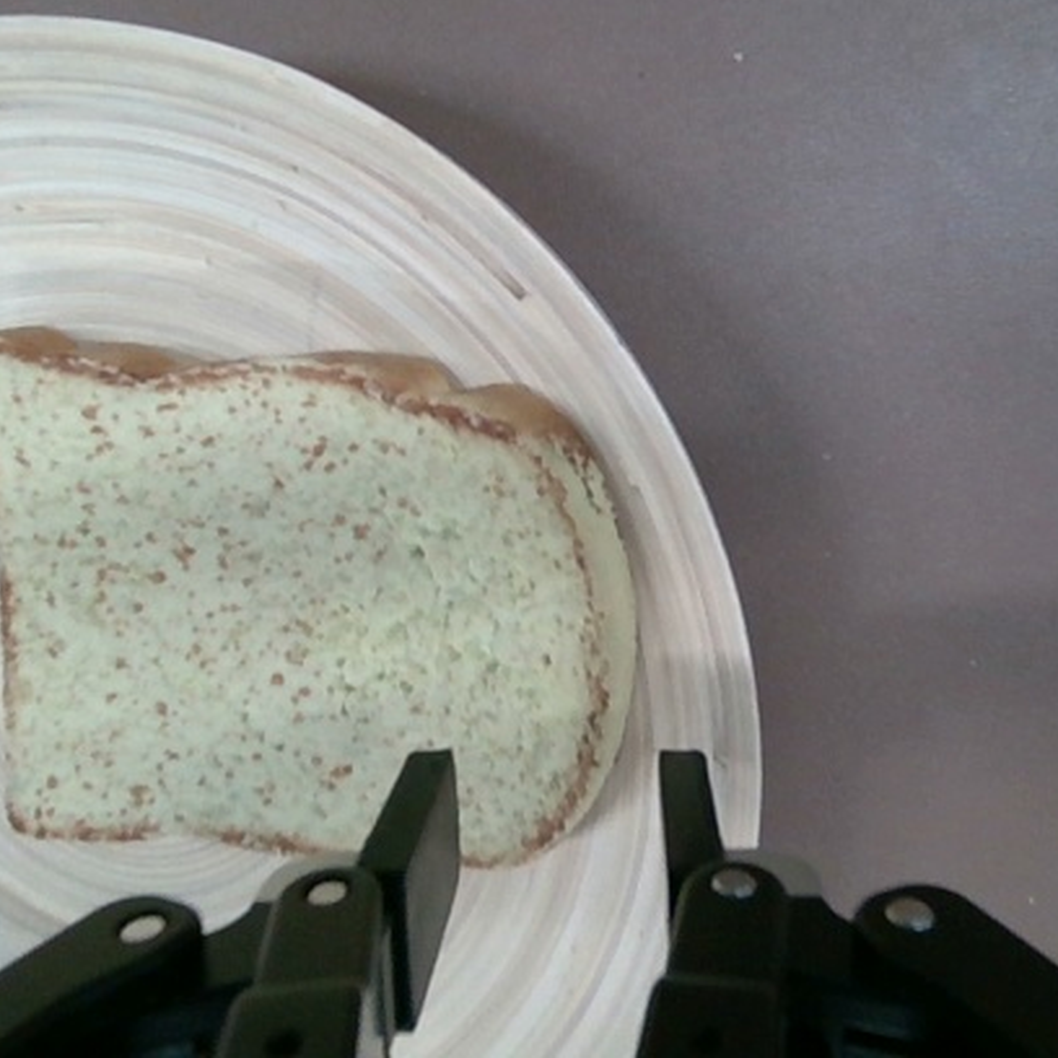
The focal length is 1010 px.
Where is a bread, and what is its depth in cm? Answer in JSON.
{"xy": [289, 571], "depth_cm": 20.1}
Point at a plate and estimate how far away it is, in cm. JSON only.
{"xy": [92, 177], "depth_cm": 20.2}
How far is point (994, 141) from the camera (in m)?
0.22
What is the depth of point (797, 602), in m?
0.23
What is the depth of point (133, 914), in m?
0.11
